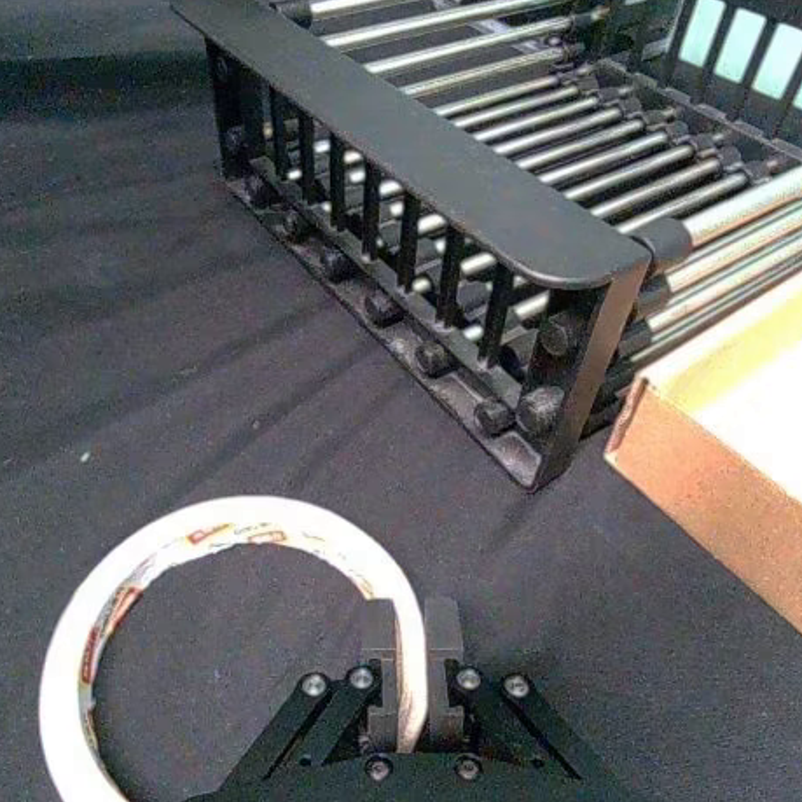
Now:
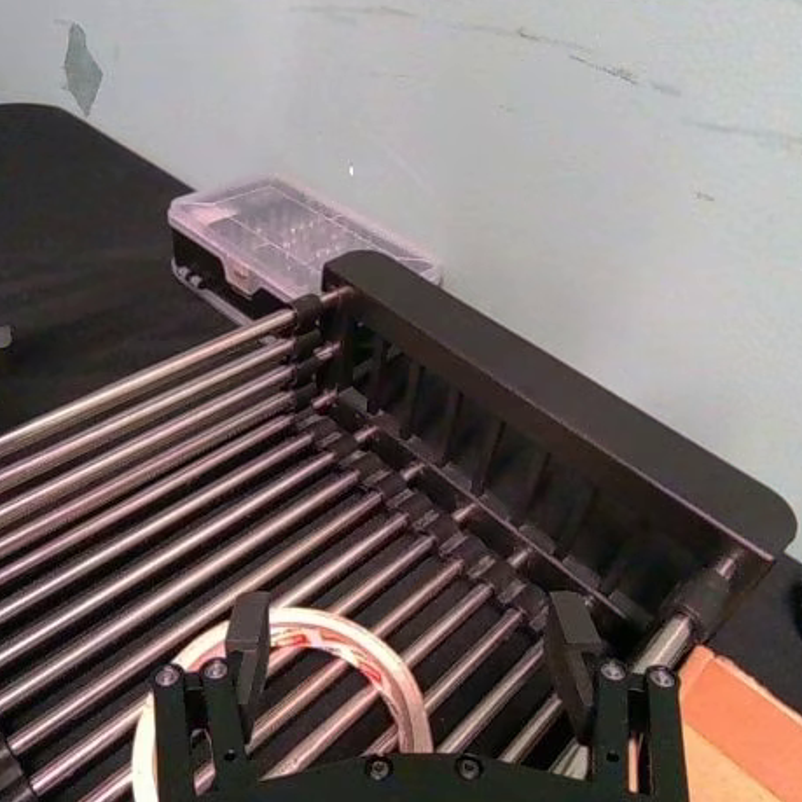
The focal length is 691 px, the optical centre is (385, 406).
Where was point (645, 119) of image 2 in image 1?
out of view
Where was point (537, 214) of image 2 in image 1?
out of view
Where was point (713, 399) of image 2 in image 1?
out of view
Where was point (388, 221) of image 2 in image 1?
out of view
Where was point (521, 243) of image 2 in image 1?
out of view
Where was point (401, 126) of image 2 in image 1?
out of view
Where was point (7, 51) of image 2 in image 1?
out of view
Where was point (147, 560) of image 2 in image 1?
hidden
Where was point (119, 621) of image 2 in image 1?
hidden
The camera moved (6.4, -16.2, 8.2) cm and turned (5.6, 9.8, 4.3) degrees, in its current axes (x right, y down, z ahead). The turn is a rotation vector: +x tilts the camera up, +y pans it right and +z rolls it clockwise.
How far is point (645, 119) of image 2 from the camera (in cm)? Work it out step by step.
Match in image 1: out of view, so can't triangulate
Depth by eye ≈ 29.0 cm
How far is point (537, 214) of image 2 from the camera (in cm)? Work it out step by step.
Match in image 1: out of view, so can't triangulate
Depth by eye ≈ 34.9 cm
